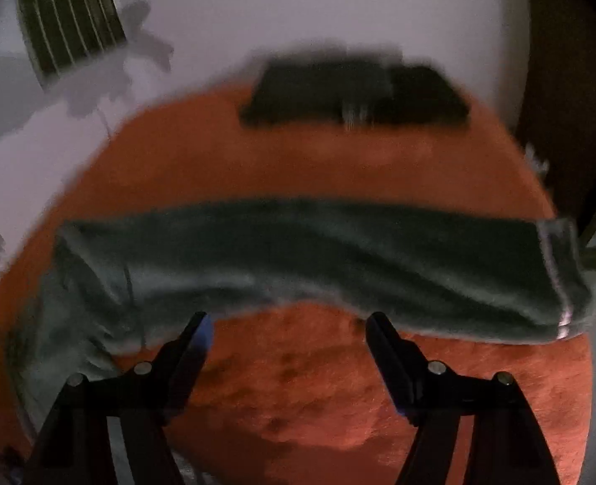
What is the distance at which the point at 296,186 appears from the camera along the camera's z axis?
0.388m

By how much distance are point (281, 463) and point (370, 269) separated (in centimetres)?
22.6

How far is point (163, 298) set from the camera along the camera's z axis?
29.7cm

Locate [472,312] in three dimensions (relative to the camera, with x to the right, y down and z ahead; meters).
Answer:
(0.187, 0.074, 0.222)

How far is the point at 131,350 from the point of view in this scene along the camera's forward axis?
0.846ft

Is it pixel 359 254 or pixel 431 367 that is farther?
pixel 359 254

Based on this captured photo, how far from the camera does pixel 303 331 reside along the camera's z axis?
255 millimetres

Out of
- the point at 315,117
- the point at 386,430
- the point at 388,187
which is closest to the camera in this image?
the point at 386,430

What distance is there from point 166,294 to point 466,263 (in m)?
0.374

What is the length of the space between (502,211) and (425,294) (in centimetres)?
20.0

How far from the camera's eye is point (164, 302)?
29.3 centimetres

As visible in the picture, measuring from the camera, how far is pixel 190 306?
0.942 ft

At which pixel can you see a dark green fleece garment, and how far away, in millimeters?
(312, 256), 301 millimeters

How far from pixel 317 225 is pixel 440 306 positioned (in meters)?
0.180

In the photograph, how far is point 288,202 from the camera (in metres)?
0.360

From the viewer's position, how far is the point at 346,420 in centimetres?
19.4

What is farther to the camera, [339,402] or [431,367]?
[339,402]

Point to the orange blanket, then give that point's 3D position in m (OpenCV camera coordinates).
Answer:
[333,382], at (0.034, 0.132, 0.218)

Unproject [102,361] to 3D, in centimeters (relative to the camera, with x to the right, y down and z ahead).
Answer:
(-26.3, 16.0, 24.5)
